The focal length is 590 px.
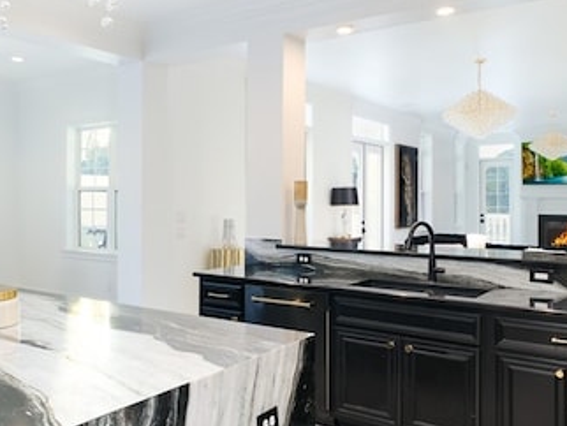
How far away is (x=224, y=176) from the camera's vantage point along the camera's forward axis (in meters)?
6.62

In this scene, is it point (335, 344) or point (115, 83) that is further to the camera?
point (115, 83)

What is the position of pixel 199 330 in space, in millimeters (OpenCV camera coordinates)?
(-319, 438, 2193)

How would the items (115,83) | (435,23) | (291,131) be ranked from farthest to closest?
(115,83) → (435,23) → (291,131)

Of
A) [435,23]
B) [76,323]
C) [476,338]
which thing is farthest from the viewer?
[435,23]

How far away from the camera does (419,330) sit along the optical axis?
3.23 metres

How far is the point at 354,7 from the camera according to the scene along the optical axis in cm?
414

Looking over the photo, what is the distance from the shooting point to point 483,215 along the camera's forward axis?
13.4m

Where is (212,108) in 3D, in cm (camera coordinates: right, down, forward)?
(-81, -117, 650)

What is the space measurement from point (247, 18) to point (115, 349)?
3370 mm

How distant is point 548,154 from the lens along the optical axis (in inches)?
419

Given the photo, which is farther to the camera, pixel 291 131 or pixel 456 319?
pixel 291 131

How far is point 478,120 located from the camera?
691 cm

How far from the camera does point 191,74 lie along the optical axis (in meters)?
6.15

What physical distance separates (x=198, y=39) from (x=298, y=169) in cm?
143

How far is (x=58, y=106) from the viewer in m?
7.19

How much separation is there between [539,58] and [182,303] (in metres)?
4.70

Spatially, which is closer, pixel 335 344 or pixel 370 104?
pixel 335 344

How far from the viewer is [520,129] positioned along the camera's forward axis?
40.2 feet

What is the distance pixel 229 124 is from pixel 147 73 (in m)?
1.70

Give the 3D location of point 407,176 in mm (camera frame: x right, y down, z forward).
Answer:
(2097, -630, 10400)

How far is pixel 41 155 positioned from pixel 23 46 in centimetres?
204

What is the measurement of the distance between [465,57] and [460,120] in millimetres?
801
